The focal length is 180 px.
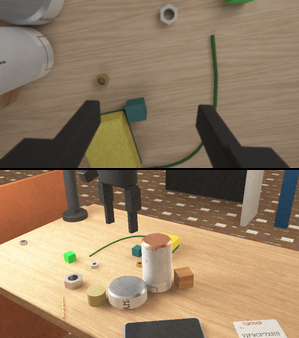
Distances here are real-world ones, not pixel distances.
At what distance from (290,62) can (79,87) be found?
27.5 centimetres

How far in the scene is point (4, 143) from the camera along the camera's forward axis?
28.2cm

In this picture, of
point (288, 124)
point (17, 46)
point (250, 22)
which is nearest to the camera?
point (17, 46)

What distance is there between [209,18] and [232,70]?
0.236 feet

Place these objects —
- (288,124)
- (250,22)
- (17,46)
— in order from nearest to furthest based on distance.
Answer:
(17,46) → (250,22) → (288,124)

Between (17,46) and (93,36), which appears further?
(93,36)

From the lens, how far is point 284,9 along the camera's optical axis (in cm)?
20.4

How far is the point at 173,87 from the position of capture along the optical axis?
240 mm

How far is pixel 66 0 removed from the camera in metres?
0.21

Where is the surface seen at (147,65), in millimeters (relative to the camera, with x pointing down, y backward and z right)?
(-24, -232, -2)

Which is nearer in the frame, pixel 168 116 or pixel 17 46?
pixel 17 46

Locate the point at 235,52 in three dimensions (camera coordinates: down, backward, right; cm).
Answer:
(-3.9, -22.2, 10.7)

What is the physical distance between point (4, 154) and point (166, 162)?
0.26 meters

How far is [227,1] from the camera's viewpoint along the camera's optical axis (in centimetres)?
19.8

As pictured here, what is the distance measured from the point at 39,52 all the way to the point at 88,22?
0.07 m

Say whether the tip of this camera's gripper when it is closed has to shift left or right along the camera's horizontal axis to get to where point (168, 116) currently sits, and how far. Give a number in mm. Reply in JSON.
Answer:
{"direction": "right", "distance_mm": 28}

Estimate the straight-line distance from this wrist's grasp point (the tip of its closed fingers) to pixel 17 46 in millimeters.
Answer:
144

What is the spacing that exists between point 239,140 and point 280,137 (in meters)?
0.06

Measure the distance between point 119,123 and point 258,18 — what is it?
20.8 centimetres

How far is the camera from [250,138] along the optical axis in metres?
0.26

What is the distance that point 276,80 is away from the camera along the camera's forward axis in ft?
0.75

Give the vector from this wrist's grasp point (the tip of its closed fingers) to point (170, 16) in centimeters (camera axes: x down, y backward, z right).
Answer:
(-10.6, -6.0, 2.5)

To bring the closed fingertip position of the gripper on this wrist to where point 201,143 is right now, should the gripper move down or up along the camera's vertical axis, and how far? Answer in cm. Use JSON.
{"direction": "down", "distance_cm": 6.1}

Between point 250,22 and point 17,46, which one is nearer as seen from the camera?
point 17,46

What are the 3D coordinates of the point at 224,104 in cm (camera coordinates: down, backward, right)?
(2.8, -24.3, 10.2)

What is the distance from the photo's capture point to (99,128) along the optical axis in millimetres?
228

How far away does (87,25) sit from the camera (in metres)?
0.22
